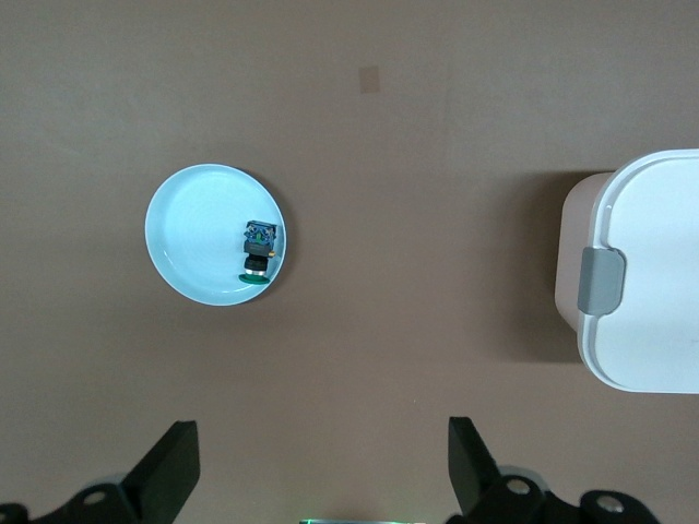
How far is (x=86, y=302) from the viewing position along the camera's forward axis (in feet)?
1.954

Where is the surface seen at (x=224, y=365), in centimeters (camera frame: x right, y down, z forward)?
(-18.4, 14.1, 60.5)

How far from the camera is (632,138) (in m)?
0.508

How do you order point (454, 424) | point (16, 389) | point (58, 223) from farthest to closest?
point (16, 389) > point (58, 223) > point (454, 424)

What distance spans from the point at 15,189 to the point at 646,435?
933mm

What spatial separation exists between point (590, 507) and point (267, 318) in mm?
521

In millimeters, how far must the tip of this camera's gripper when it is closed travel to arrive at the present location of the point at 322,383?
453

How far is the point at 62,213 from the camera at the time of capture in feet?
1.864

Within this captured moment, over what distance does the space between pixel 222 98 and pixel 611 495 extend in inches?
21.56

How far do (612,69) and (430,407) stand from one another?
1.598 ft

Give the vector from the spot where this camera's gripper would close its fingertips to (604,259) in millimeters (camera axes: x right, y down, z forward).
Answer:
(244, -69, 226)

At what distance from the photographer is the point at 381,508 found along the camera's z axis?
64.5 centimetres

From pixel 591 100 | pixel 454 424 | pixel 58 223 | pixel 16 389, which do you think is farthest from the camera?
pixel 16 389

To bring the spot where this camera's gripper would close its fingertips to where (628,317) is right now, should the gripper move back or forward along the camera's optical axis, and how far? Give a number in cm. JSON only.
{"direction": "forward", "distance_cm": 23.8}

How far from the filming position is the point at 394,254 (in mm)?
556

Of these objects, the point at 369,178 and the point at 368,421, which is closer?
the point at 369,178

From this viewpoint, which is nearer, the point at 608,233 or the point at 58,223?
the point at 608,233

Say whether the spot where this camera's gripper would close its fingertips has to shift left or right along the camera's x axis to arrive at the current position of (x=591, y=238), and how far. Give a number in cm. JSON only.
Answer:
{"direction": "right", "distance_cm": 23.4}

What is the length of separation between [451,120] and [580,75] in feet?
0.516

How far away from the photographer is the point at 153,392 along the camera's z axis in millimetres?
622

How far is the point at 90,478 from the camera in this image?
2.173ft

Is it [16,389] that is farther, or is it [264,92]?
[16,389]

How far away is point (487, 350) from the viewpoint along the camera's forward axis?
57.8cm

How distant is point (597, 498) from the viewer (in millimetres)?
97

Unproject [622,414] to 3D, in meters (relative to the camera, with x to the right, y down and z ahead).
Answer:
(0.378, 0.207, 0.588)

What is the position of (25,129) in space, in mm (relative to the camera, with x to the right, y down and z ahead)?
(-425, -179, 546)

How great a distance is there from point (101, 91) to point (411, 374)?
0.551 m
